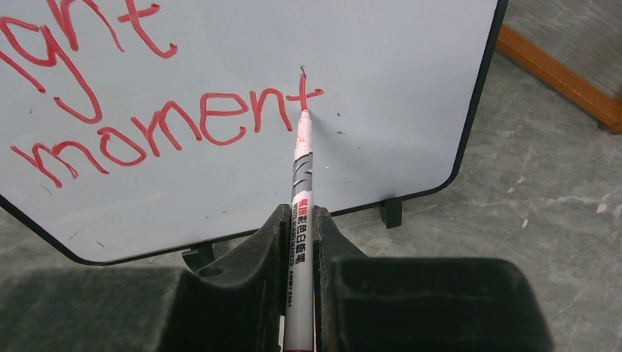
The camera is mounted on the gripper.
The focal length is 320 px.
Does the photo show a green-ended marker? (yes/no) no
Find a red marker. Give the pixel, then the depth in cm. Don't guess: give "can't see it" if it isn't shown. [301, 164], 15.4 cm
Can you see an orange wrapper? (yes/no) no
